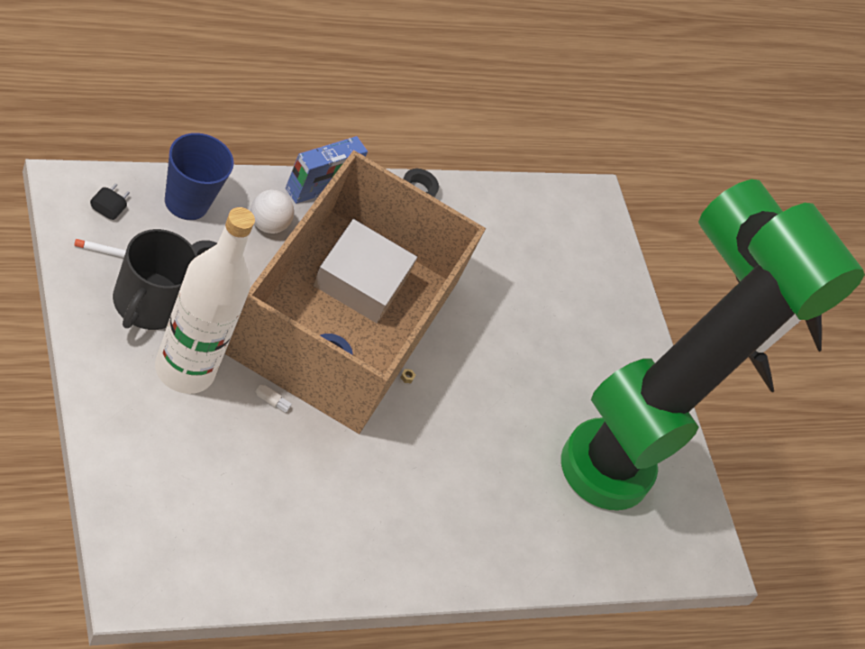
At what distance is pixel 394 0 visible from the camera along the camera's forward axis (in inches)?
174.25

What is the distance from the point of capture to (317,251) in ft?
8.887

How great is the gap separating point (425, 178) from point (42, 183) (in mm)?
526

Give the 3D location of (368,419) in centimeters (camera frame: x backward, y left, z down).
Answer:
(-257.7, 7.9, 11.9)

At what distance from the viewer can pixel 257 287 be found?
2493mm

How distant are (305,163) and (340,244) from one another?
0.124 metres

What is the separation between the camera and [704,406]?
4023 millimetres

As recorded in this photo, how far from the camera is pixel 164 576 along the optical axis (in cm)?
236.1

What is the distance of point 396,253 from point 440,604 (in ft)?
1.579

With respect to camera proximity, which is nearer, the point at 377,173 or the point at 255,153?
the point at 377,173

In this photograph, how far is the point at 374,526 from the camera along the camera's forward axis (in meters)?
2.488

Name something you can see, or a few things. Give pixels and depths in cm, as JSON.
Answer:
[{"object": "bottle", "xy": [206, 310], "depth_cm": 238.6}, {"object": "mug", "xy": [151, 278], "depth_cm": 259.9}]

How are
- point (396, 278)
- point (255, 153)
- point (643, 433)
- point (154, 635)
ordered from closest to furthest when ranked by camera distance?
point (154, 635)
point (643, 433)
point (396, 278)
point (255, 153)

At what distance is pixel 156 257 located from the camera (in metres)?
2.580

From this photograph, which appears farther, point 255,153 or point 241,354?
point 255,153

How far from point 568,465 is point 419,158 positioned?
166.6 centimetres

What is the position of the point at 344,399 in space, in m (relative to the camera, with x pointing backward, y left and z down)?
(-2.528, 0.108, 0.092)

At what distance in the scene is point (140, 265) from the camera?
2.587 meters
